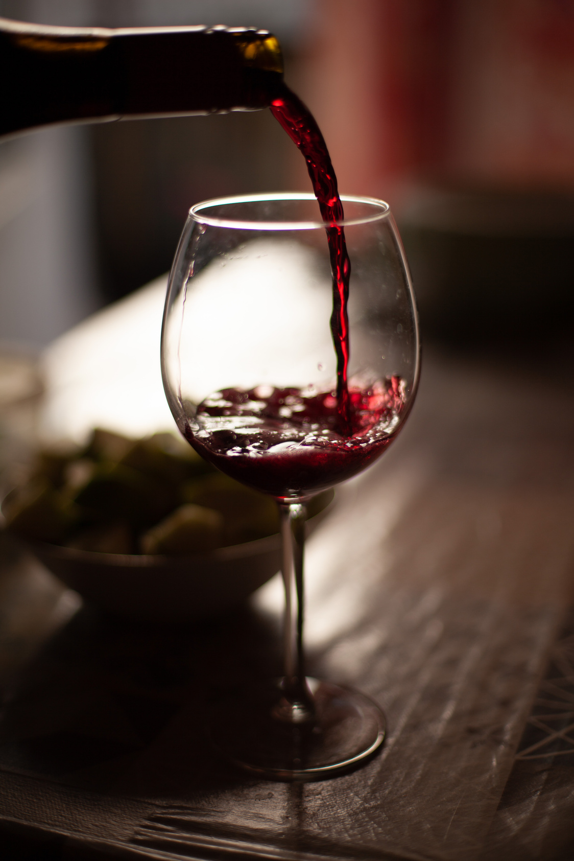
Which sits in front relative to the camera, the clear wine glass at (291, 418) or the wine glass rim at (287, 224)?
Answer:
the wine glass rim
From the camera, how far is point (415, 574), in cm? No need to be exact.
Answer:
62 centimeters
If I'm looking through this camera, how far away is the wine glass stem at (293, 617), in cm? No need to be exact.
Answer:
51 centimeters
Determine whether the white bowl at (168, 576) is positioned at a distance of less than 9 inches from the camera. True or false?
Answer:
false
